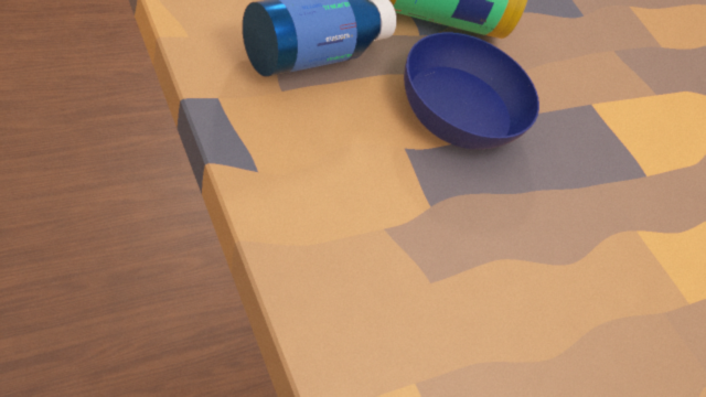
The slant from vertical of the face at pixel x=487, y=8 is 12 deg.
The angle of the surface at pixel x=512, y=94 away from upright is 30 deg.
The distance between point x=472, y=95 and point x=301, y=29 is 15 cm.
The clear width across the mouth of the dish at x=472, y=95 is 10 cm.
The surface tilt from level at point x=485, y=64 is 64 deg.
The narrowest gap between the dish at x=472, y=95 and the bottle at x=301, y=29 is 2 cm.
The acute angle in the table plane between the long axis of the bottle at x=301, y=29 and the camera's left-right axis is 31 deg.
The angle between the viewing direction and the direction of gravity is 40 deg.
